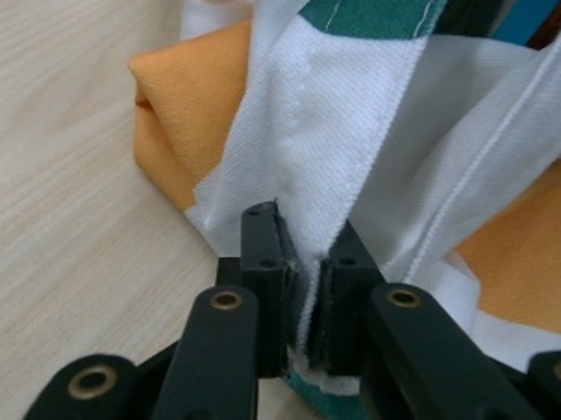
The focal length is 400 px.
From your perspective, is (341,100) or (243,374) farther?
(341,100)

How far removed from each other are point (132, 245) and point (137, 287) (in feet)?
0.056

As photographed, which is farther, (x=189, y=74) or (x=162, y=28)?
(x=162, y=28)

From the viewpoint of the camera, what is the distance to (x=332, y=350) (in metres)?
0.082

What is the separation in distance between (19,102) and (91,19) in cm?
6.7

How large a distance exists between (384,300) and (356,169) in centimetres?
3.2

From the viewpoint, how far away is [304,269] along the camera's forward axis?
0.091 m

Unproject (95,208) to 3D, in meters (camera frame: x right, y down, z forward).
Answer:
(-0.072, -0.001, 0.151)

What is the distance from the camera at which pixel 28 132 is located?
0.167 m

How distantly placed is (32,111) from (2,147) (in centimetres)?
2.2

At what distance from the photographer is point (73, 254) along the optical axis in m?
0.139

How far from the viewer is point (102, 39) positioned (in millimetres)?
203

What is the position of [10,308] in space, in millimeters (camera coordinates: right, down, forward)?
(-90, 33, 128)

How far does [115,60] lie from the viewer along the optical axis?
19.7 centimetres

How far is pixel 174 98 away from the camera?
0.160 m

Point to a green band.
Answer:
[369,8]

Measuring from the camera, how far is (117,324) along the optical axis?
12.8 centimetres

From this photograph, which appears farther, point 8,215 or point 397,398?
point 8,215
